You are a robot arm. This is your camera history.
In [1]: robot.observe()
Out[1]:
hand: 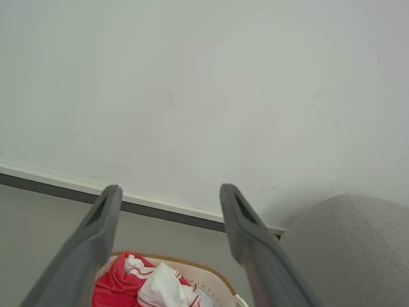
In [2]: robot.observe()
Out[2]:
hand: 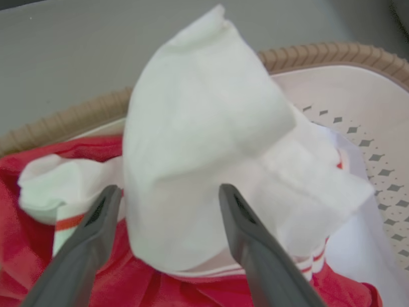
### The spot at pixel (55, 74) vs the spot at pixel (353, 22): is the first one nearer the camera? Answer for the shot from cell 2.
yes

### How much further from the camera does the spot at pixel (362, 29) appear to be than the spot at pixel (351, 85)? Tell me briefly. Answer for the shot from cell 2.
The spot at pixel (362, 29) is farther by 0.227 metres.

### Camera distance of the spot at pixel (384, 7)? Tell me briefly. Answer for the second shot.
That's 0.431 metres.

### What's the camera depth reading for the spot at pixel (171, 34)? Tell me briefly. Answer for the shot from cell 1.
It's about 0.504 metres away.

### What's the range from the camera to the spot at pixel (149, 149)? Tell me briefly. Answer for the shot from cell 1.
0.631 metres from the camera.

